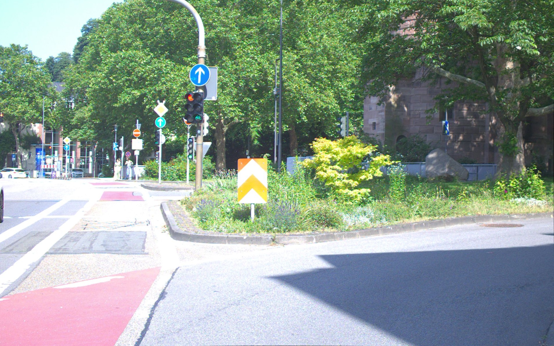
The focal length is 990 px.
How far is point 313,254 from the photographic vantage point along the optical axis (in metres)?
14.4

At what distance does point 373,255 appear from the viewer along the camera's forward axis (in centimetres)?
1439

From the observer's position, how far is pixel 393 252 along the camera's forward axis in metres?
14.9

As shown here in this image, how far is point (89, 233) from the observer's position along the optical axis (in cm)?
1840

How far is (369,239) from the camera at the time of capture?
55.7 feet

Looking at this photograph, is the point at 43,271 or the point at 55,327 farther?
the point at 43,271

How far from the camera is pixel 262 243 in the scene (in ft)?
53.8

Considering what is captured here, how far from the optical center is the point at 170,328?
28.4ft

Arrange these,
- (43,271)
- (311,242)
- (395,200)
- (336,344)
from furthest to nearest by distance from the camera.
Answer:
(395,200), (311,242), (43,271), (336,344)

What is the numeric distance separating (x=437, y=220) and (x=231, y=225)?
4.40m

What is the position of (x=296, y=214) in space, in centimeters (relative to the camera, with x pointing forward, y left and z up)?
(1658, -36, -76)

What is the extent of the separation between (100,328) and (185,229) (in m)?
8.72

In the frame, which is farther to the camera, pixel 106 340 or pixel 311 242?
pixel 311 242

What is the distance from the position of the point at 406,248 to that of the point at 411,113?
46.8 m

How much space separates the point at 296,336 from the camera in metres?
8.29

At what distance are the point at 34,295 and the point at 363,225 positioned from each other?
26.7 ft

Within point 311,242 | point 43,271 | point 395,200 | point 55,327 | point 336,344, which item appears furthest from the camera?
point 395,200

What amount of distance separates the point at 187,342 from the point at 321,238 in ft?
27.2

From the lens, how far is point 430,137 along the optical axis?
184 feet

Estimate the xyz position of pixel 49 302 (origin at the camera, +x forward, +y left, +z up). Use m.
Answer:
(10.01, 2.29, -1.34)

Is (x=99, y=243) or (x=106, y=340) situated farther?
(x=99, y=243)

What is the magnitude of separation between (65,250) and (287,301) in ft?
19.8

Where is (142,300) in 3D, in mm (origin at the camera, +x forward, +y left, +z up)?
(10217, 1376, -1341)
